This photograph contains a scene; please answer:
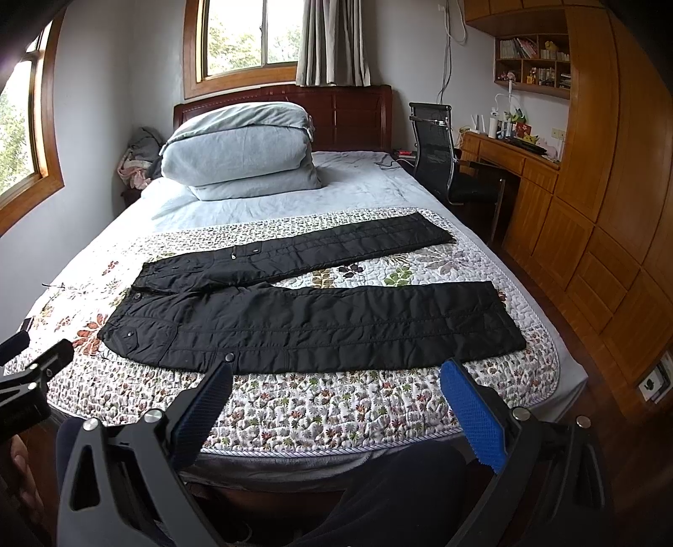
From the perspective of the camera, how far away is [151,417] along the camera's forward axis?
65 mm

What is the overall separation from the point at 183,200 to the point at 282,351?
111.7 centimetres

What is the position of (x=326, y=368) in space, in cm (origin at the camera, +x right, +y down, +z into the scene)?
(-1.4, 13.5, 42.2)

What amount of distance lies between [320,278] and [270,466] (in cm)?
42.8

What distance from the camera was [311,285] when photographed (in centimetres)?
60.7

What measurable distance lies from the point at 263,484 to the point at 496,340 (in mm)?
518

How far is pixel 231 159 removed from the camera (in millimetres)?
987

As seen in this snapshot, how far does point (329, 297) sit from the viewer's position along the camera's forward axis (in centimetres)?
55.7

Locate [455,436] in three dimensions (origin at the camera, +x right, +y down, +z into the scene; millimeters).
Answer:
(191, 235, 330)

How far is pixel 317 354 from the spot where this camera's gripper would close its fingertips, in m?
0.326

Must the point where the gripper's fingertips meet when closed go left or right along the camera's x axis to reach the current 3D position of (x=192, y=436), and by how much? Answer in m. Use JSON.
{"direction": "left", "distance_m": 0.053}

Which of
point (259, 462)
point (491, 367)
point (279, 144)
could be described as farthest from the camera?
point (279, 144)

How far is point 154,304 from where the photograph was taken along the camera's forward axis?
0.528 meters

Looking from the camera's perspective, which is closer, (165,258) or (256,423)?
(256,423)

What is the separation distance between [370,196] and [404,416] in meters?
0.931

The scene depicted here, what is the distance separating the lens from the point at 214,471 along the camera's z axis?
0.334m

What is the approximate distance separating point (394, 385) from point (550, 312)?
1.561m

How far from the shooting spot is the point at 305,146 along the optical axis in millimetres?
1035

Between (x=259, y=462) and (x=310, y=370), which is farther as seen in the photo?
(x=310, y=370)

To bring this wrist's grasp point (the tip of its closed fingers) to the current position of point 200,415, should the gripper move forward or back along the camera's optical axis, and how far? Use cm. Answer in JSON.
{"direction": "back", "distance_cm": 4.9}

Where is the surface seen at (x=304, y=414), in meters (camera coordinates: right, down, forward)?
(-0.047, 0.197, 0.371)

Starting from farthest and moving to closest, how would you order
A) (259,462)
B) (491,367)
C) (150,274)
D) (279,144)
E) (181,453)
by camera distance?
(279,144) > (150,274) > (491,367) > (259,462) > (181,453)

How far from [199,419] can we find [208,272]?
625mm

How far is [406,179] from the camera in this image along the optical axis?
4.383ft

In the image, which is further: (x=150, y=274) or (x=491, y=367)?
(x=150, y=274)

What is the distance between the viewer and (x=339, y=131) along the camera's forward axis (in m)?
1.814

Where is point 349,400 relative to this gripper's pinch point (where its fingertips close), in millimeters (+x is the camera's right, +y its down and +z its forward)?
(22, 141, 255)
